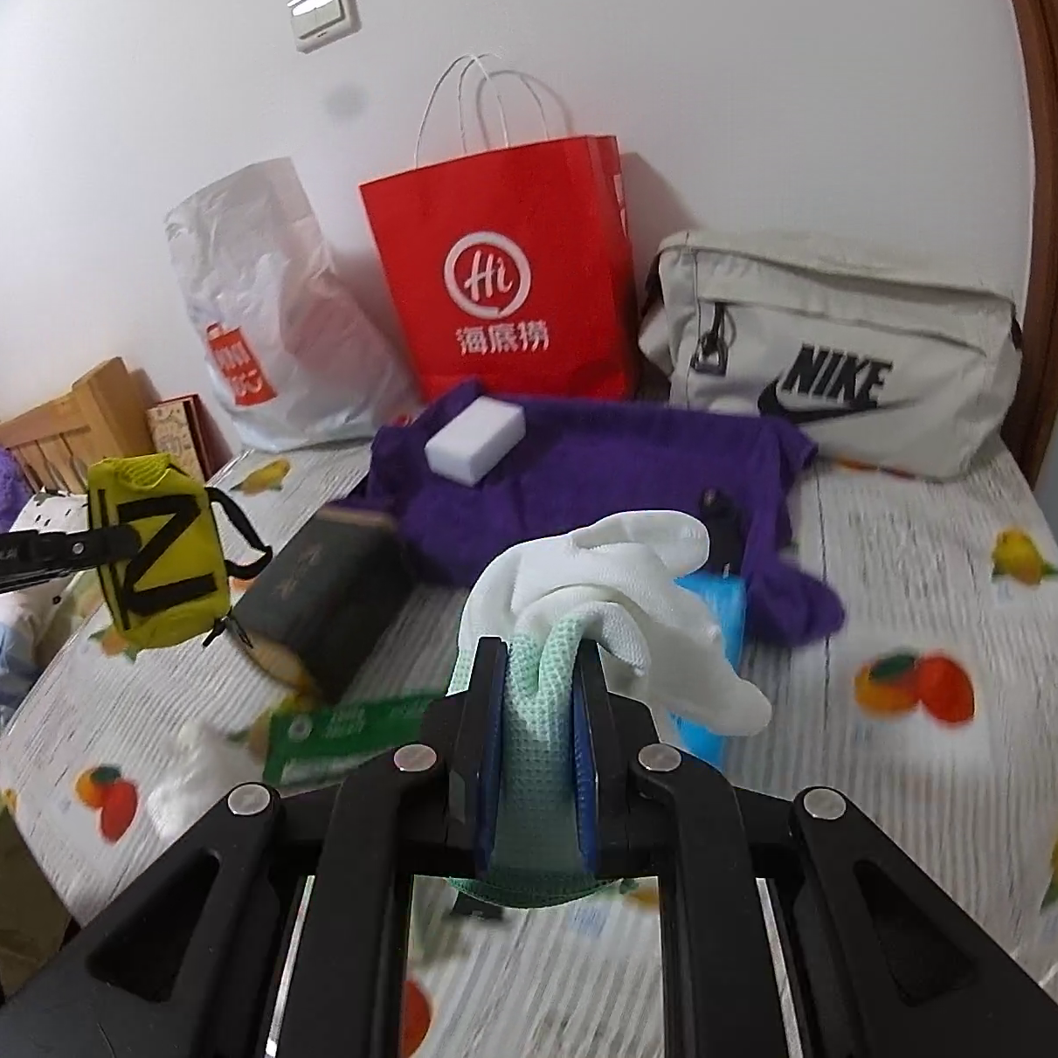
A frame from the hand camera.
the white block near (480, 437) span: 9 cm
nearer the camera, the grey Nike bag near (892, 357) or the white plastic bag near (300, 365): The grey Nike bag
